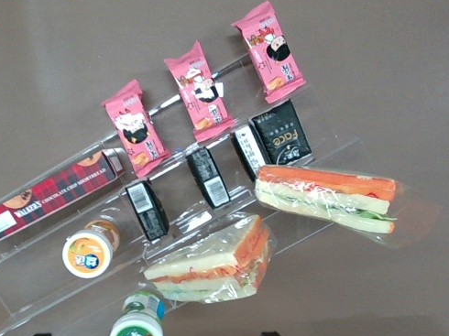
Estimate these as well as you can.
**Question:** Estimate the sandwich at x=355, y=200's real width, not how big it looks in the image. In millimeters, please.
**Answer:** 47

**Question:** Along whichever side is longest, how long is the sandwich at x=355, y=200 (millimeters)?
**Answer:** 137

